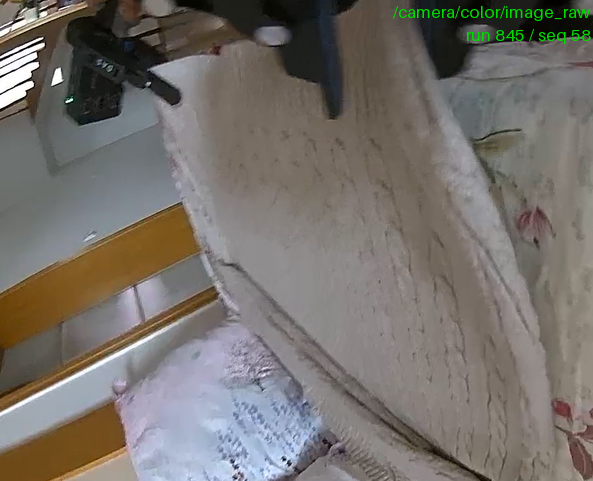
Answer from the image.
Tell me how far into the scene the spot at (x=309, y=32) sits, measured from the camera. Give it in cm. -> Maybe 7.7 cm.
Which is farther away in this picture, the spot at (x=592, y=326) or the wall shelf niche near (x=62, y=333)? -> The wall shelf niche near (x=62, y=333) is further.
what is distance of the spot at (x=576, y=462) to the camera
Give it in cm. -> Estimated at 12.3 cm.
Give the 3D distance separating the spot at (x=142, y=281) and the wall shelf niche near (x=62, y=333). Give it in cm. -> 56.9 cm or so.
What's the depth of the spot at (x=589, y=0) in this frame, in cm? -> Maybe 4.6 cm.
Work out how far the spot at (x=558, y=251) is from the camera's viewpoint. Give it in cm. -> I'd estimate 9.5 cm.
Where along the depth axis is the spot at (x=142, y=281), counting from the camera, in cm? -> 194.8 cm.
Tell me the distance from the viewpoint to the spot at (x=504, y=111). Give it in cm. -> About 9.6 cm from the camera.
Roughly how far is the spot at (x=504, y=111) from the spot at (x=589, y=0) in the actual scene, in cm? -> Around 5.1 cm, point to point.
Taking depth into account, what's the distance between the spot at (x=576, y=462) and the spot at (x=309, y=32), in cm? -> I get 21.1 cm.
